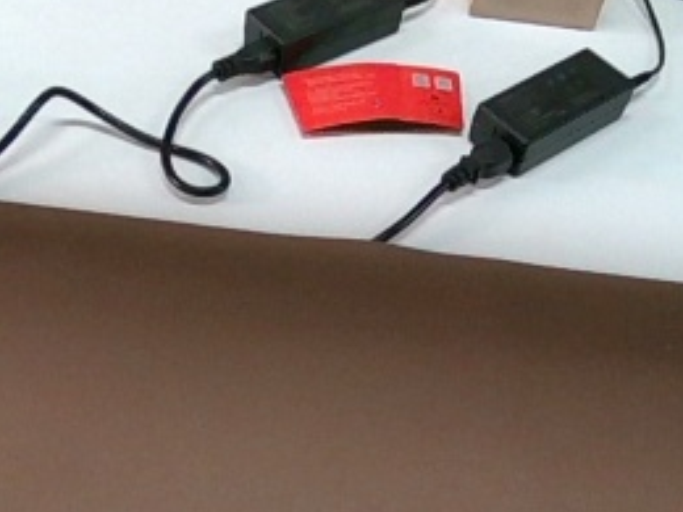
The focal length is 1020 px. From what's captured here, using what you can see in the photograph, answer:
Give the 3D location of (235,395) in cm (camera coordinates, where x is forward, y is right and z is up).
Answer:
(51.7, -5.5, -7.2)

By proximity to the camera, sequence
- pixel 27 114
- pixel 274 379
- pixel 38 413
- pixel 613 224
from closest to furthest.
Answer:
pixel 38 413
pixel 274 379
pixel 27 114
pixel 613 224

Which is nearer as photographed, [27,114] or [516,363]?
[516,363]

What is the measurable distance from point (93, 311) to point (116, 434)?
0.08m

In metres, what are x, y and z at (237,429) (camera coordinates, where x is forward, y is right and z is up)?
(0.503, -0.052, -0.087)

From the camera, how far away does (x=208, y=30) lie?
732 mm

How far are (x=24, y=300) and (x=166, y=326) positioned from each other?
7.8 cm

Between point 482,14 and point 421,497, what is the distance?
0.42 meters

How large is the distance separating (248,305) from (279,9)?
9.63 inches

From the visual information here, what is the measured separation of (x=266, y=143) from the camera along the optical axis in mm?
661

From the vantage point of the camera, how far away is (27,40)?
701 mm

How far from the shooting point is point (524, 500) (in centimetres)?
49.9

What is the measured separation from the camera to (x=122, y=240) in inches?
22.77

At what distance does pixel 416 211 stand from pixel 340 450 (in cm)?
18.0

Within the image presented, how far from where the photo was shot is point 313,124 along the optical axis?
2.188ft

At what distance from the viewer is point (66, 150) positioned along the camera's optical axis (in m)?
0.63

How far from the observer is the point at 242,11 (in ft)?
2.46

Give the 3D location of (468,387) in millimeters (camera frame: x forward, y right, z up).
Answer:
(542, 66, -70)

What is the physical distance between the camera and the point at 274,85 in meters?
0.70

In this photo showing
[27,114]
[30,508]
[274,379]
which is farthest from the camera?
[27,114]

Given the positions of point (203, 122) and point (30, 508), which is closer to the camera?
point (30, 508)

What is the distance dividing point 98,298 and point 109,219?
0.06m
